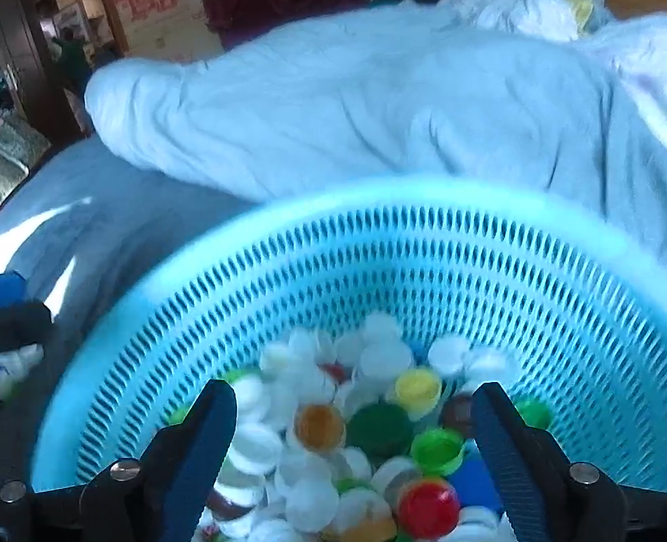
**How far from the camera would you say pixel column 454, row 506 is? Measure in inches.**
approximately 7.2 in

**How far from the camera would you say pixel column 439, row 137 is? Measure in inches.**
approximately 14.8 in

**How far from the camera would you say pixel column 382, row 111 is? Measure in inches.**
approximately 19.2 in

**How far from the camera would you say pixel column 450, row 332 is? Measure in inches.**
approximately 12.2 in

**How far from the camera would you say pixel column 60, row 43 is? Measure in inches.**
approximately 131.5 in

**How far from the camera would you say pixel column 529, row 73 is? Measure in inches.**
approximately 17.1 in

